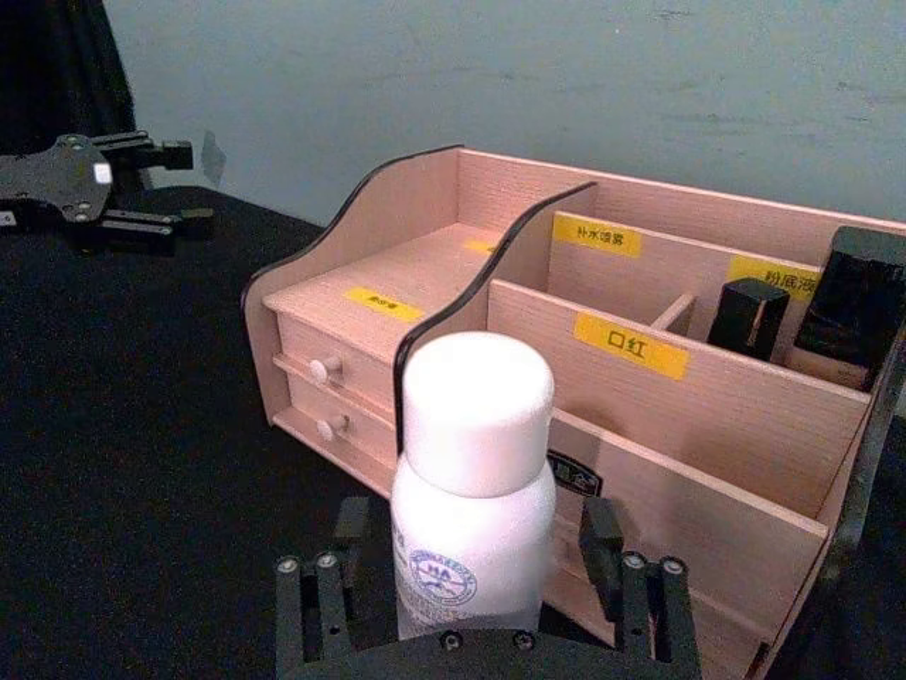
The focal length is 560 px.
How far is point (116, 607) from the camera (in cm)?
23.4
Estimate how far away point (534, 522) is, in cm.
13.3
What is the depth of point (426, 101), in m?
0.503
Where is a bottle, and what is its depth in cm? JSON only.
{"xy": [474, 496], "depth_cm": 12.8}
